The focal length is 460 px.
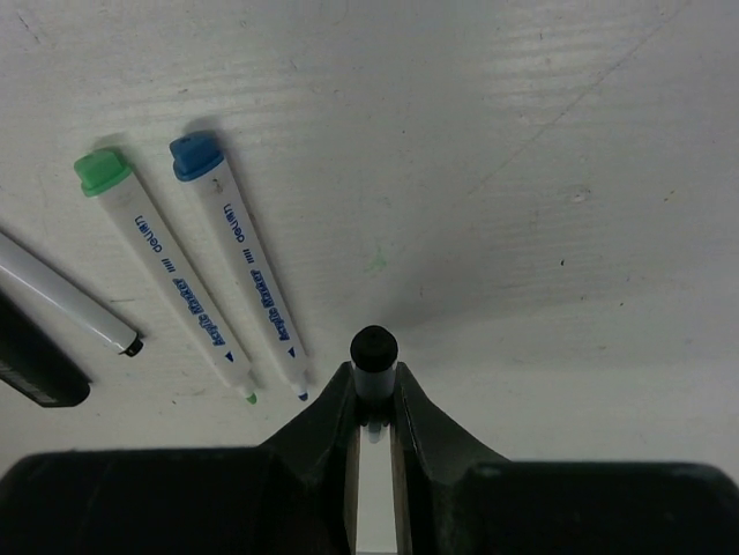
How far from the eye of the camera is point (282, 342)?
0.512 ft

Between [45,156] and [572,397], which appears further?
[572,397]

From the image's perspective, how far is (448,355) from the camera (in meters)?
0.167

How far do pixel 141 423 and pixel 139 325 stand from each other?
0.079 meters

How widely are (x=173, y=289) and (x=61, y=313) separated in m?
0.062

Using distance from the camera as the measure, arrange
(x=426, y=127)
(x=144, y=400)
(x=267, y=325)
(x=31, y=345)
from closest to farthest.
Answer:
1. (x=426, y=127)
2. (x=267, y=325)
3. (x=31, y=345)
4. (x=144, y=400)

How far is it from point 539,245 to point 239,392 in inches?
4.99

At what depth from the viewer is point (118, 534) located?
0.127 feet

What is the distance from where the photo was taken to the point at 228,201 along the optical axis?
0.119 m

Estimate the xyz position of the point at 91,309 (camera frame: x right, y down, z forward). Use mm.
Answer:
(-100, 8, 156)

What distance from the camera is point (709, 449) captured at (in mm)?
201

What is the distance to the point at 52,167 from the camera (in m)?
0.123

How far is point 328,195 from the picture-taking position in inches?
4.87

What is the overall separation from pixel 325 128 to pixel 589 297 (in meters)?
0.096

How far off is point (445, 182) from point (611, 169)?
0.136ft

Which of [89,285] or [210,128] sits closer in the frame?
[210,128]

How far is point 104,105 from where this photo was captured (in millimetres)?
110

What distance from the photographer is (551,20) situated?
0.091m

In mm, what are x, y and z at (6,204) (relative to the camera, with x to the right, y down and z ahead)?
(-110, -24, 133)

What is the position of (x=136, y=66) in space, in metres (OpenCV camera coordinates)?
(-0.056, -0.050, 0.103)

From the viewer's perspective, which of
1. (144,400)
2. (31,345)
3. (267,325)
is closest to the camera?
(267,325)

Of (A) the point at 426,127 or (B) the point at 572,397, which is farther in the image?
(B) the point at 572,397
